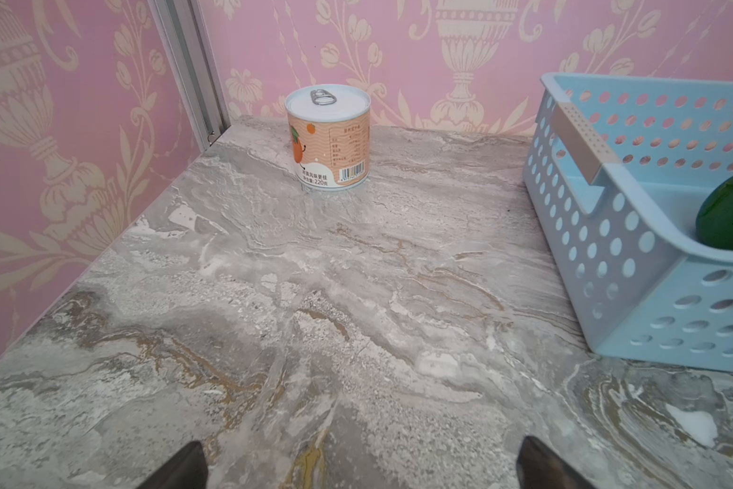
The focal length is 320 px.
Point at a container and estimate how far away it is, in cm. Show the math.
Position in the image: (327, 109)
Opposite edges: (328, 84), (328, 189)
Apparent size = 189 - 84 = 105 px
Real size ≈ 9.4 cm
Distance from the camera = focal length × real size / apparent size = 320 × 9.4 / 105 = 28.6 cm
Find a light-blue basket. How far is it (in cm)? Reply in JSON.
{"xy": [638, 143], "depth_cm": 28.2}
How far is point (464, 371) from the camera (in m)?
0.180
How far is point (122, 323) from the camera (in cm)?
20.1
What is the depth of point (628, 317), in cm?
15.6
